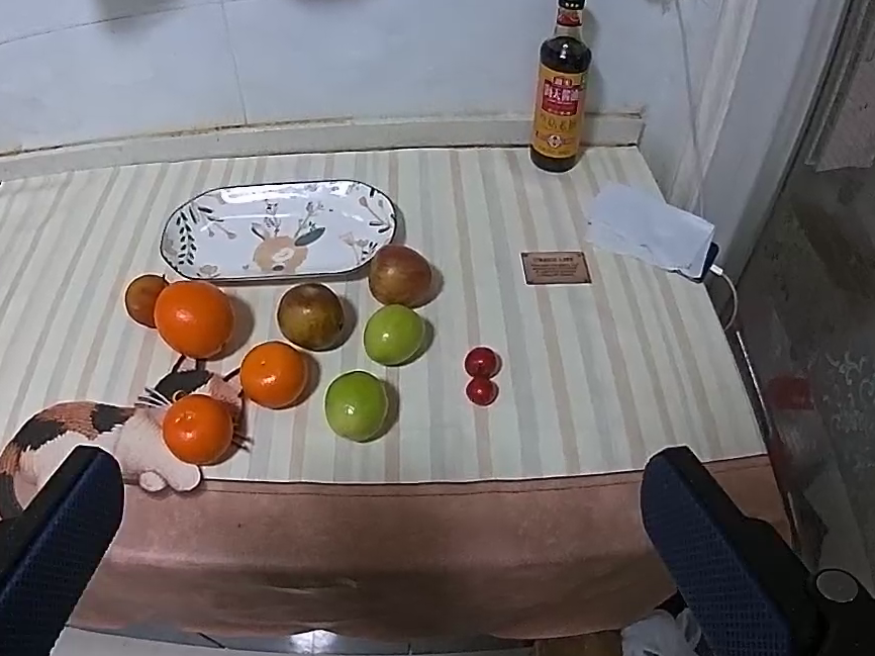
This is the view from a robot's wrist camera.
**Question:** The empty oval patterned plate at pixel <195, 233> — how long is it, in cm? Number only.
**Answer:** 28.2

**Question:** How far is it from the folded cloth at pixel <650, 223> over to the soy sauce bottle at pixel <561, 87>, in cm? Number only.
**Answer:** 19.1

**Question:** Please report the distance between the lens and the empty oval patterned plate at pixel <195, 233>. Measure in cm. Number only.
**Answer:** 72.4

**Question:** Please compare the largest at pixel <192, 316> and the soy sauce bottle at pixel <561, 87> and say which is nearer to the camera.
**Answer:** largest

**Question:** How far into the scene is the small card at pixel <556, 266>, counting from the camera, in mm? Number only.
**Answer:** 673

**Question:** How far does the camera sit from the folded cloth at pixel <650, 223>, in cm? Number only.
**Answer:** 68.3

